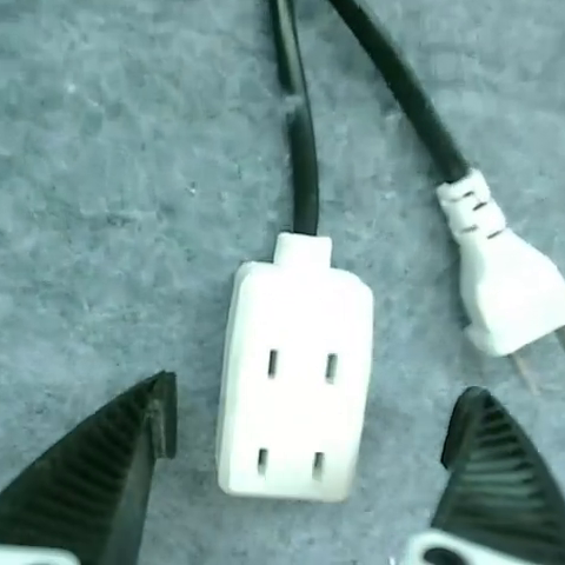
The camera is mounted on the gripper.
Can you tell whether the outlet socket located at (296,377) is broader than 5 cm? No
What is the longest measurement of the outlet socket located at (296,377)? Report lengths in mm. 59 mm
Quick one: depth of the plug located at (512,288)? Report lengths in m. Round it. 0.12 m
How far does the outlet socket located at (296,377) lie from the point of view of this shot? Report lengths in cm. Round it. 12 cm
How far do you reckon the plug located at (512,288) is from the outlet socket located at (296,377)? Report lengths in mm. 54 mm
